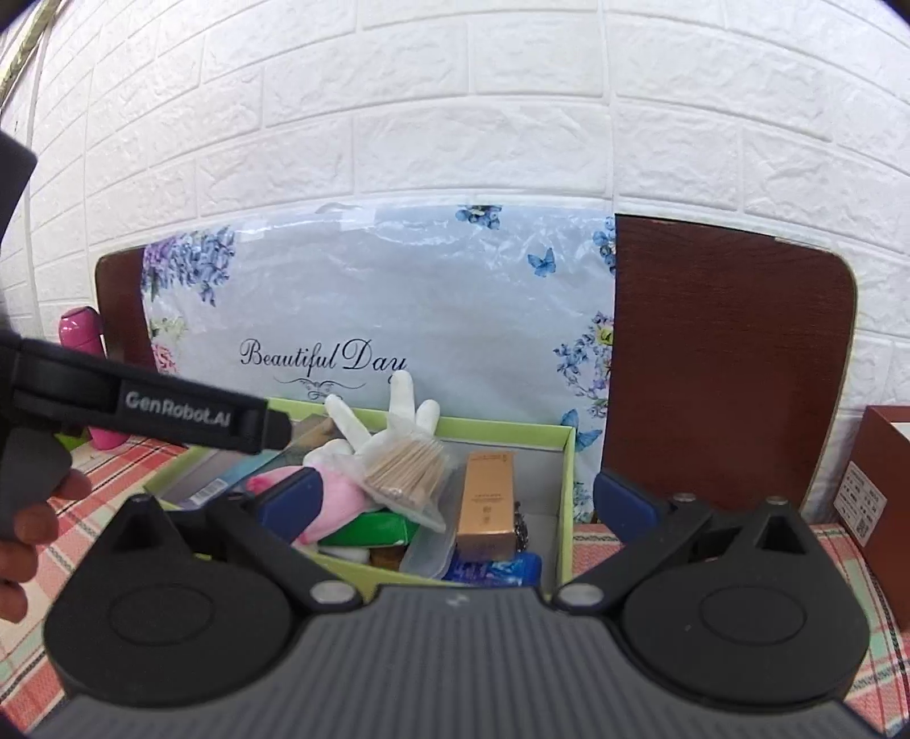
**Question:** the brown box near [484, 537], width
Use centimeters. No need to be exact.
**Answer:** Approximately 3cm

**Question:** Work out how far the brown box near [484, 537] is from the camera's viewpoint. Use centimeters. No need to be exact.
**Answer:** Approximately 22cm

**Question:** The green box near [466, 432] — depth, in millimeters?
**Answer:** Approximately 320mm

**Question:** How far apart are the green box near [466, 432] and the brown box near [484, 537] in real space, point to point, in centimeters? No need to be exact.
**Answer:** Approximately 11cm

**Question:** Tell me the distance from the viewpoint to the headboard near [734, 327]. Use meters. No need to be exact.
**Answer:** Approximately 0.25m

